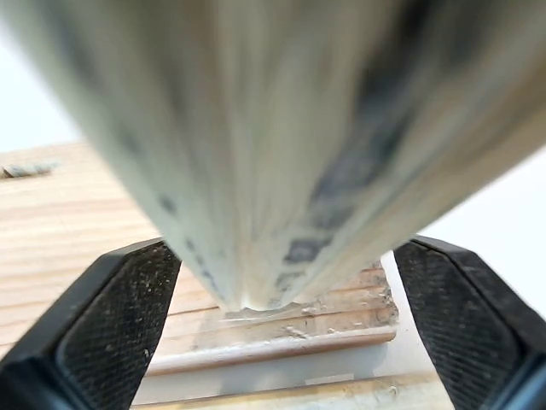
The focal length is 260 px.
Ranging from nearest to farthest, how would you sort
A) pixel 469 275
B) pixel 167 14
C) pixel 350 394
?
1. pixel 167 14
2. pixel 469 275
3. pixel 350 394

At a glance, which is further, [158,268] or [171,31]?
[158,268]

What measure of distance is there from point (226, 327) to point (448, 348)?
0.245 feet

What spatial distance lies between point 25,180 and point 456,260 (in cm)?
23.0

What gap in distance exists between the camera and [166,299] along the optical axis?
0.083 m

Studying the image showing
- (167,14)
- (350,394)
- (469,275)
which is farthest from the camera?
(350,394)

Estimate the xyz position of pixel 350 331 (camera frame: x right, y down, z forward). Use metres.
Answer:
(0.027, 0.043, 0.101)

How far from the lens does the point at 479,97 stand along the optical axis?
0.134 ft

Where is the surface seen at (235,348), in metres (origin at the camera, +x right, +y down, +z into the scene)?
(-0.017, 0.048, 0.099)

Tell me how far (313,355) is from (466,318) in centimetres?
6.5

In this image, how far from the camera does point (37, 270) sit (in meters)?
0.123

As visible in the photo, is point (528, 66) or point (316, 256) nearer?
point (528, 66)

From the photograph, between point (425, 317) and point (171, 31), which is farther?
point (425, 317)

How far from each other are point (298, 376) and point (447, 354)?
0.058m

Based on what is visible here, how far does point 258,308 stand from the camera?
0.103 metres

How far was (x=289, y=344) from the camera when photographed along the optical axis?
0.101 meters

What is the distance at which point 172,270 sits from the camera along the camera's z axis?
0.283 ft

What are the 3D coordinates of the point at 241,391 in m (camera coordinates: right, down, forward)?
(-0.016, 0.067, 0.102)

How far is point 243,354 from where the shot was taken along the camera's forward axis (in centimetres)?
10.1

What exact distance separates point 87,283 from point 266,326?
0.064 metres

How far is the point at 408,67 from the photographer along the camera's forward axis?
0.129ft

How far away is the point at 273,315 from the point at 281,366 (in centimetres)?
2.2

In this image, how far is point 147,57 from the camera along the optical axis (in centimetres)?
4.4
